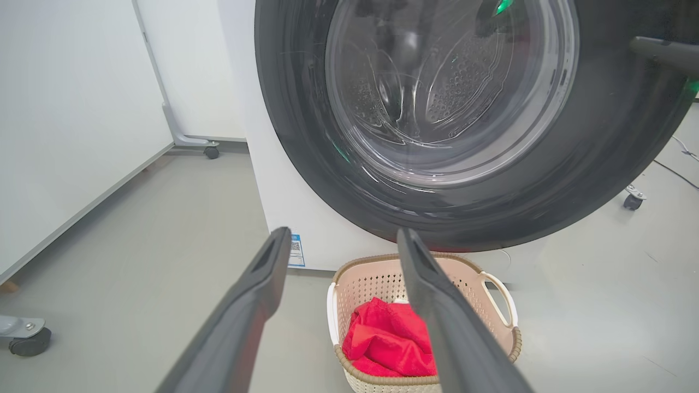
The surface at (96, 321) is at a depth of fifty-five centimetres.
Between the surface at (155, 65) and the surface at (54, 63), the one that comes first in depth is the surface at (54, 63).
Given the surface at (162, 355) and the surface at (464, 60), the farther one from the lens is the surface at (162, 355).
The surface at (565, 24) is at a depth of thirty-two centimetres.
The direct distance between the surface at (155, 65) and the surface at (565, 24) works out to one hundred twenty-five centimetres.
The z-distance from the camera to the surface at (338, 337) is thirty-eight centimetres.
